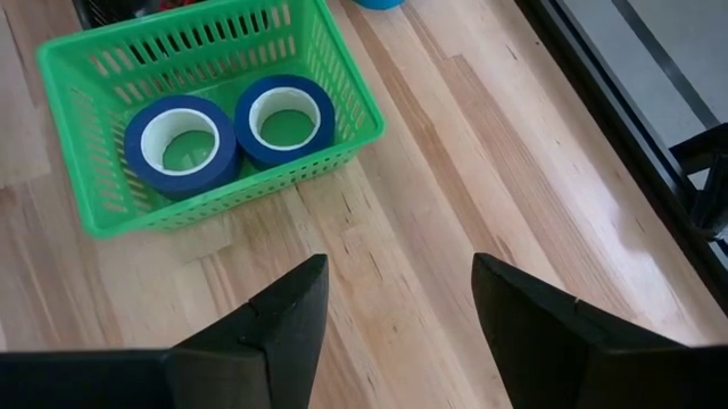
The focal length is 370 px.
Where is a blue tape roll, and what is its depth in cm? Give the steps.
Position in the image: (180, 114)
Opposite edges: (128, 163), (233, 128)
Size in pixels = sqrt((233 - 128)^2 + (163 - 128)^2) = 111 px
Physical size: about 6.0 cm
Distance from the camera = focal length * physical size / size in pixels = 370 * 6.0 / 111 = 20.0 cm
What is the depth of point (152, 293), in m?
0.21
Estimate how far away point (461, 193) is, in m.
0.25
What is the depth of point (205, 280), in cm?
21.9
